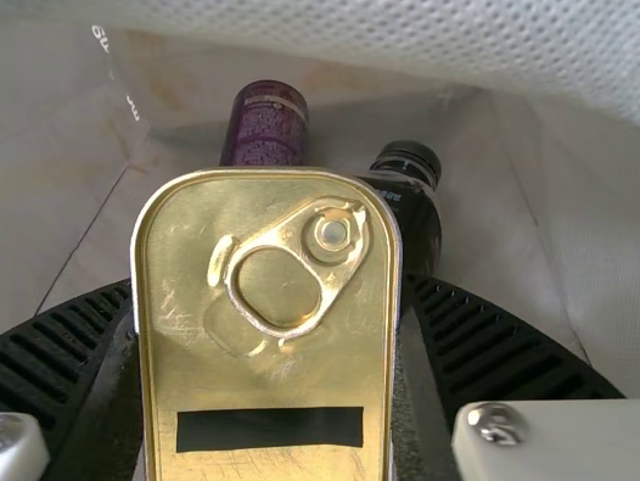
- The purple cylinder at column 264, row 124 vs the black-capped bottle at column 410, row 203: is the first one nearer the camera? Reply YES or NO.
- NO
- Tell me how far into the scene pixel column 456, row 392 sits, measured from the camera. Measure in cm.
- 7.6 cm
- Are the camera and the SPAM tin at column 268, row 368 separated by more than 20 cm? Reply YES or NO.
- NO
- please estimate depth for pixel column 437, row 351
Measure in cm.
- 8.6 cm
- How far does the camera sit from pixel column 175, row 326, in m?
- 0.095 m
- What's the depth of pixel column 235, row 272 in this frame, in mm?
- 95 mm
